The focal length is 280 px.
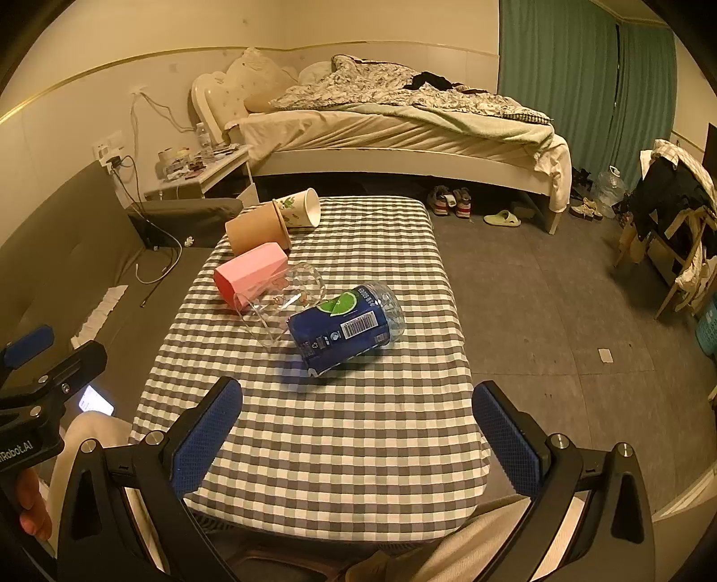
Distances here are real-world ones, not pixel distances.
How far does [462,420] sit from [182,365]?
0.334 meters

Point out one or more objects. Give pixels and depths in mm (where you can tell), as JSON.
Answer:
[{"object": "cluttered chair", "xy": [672, 215]}, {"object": "pink cup", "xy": [248, 273], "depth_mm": 330}, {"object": "brown cup", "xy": [256, 230], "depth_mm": 380}, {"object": "white printed paper cup", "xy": [301, 207], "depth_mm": 439}, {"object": "glass", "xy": [282, 300]}, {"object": "blue cup", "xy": [345, 329], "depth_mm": 258}]

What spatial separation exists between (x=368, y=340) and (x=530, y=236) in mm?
1540

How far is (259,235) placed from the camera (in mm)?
382

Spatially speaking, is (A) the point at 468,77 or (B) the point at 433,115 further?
(A) the point at 468,77

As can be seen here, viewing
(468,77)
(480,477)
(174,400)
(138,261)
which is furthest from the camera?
(468,77)

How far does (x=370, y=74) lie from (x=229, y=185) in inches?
48.50

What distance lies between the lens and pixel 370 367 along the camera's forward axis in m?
0.293

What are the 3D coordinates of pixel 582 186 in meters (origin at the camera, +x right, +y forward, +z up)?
(2.403, 2.040, 1.233)

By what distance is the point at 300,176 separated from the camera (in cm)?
159.4

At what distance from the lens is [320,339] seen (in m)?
0.253

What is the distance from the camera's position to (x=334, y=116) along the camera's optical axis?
1181 mm

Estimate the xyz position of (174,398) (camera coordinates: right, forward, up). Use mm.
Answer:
(-219, 262, -117)

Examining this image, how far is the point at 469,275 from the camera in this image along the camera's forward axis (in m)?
1.139

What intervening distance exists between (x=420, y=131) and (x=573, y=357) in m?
1.232

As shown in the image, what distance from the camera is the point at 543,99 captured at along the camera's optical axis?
1.801m

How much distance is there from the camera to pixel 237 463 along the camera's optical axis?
21.8 centimetres

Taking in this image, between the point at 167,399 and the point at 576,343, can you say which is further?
the point at 576,343
